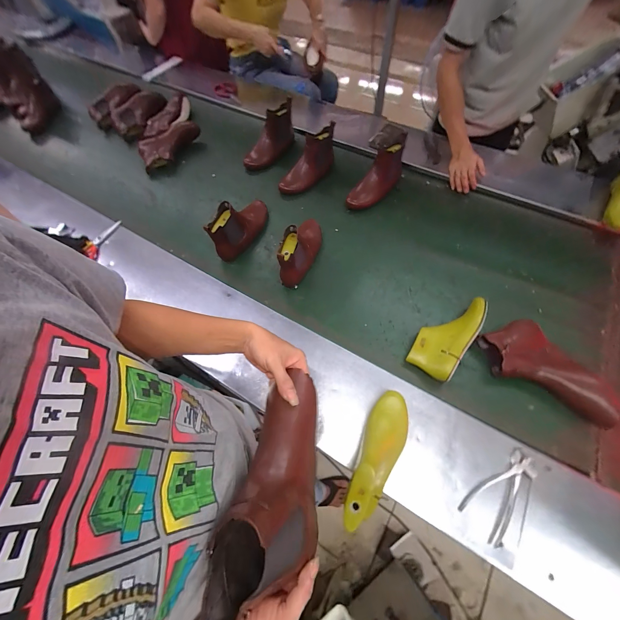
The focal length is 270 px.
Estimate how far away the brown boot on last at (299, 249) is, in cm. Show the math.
Edges: (313, 219), (282, 284)
Physical size ~ 22.7 cm
Apparent size = sqrt((313 - 282)**2 + (284 - 219)**2) = 72 px
Depth = focal length * physical size / apparent size = 270 * 22.7 / 72 = 85.1 cm
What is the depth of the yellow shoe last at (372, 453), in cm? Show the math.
Edges: (392, 390), (354, 531)
Physical size ~ 29.5 cm
Apparent size = sqrt((392 - 354)**2 + (531 - 390)**2) = 146 px
Depth = focal length * physical size / apparent size = 270 * 29.5 / 146 = 54.6 cm
